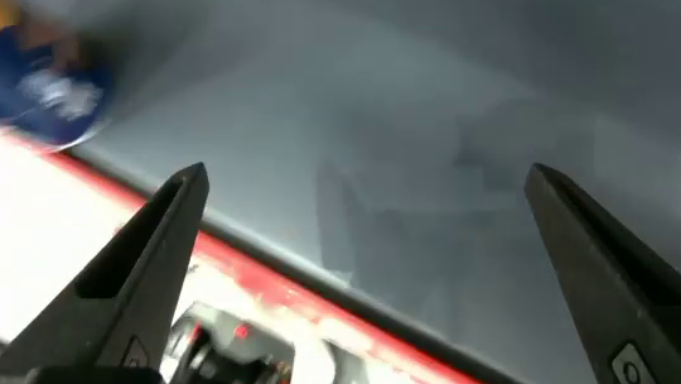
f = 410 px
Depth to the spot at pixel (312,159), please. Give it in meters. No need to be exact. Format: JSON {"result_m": 0.22}
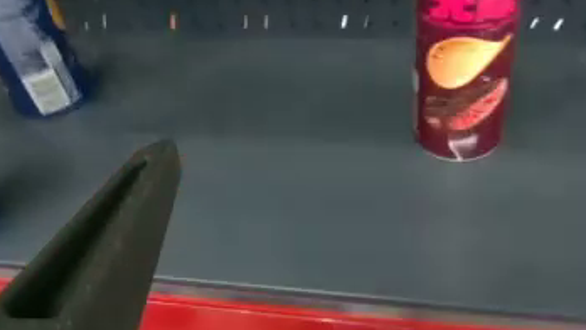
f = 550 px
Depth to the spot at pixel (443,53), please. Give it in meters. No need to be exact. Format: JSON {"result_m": 0.33}
